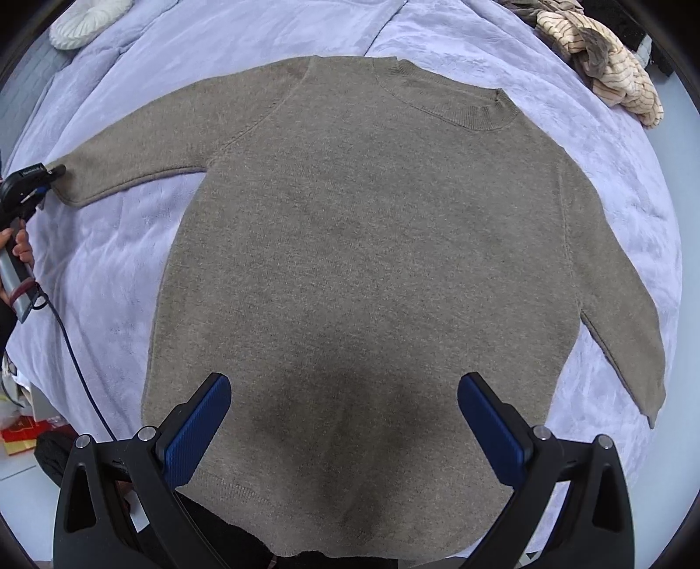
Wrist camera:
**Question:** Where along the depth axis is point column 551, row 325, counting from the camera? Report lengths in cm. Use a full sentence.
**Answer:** Point column 551, row 325 lies at roughly 21.5 centimetres from the camera.

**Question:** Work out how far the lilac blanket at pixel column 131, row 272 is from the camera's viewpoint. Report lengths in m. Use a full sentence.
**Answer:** The camera sees the lilac blanket at pixel column 131, row 272 at a depth of 0.227 metres.

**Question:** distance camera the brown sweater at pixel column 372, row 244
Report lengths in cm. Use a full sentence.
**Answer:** Measured from the camera, the brown sweater at pixel column 372, row 244 is 22.5 centimetres away.

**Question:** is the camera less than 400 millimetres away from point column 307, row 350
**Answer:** Yes

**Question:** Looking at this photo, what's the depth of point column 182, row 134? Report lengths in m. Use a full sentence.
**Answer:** Along the camera's viewing axis, point column 182, row 134 is 0.230 metres out.

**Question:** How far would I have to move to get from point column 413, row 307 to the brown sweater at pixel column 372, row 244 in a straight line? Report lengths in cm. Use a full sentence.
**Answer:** In the real scene, point column 413, row 307 and the brown sweater at pixel column 372, row 244 are separated by 6.3 centimetres, point to point.

